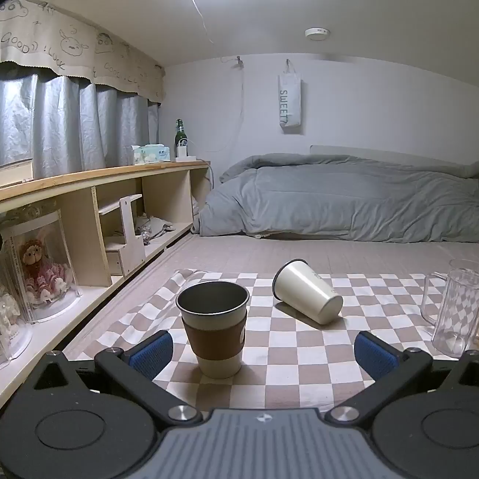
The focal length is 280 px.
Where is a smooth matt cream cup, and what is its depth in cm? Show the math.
Location: (297, 285)
Edge pixels: (280, 269), (332, 320)
Apparent span = sqrt((332 - 280)^2 + (320 - 269)^2) = 73 px
Actual span ≈ 12.2 cm
Distance = focal length * actual span / apparent span = 280 * 12.2 / 73 = 46.8 cm
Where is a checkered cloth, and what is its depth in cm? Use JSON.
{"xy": [297, 363], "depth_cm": 34.6}
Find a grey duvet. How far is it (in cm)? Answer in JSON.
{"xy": [342, 196], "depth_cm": 114.7}
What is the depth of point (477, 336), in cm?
34.8
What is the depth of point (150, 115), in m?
1.29
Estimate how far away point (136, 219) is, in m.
0.98
